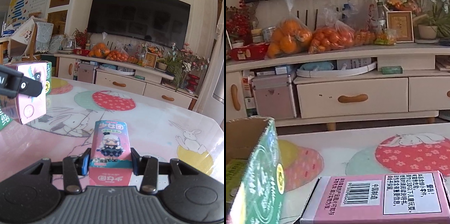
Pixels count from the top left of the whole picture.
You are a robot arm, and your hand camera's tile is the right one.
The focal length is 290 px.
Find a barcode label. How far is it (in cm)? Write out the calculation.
Position in the image: (360, 194)
Edge pixels: (344, 193), (379, 193)
Apparent span = 379 - 344 = 35 px
True span ≈ 1.5 cm
Depth = focal length × true span / apparent span = 290 × 1.5 / 35 = 12.4 cm
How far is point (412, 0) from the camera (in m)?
1.321
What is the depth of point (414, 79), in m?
1.259
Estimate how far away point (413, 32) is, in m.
1.343
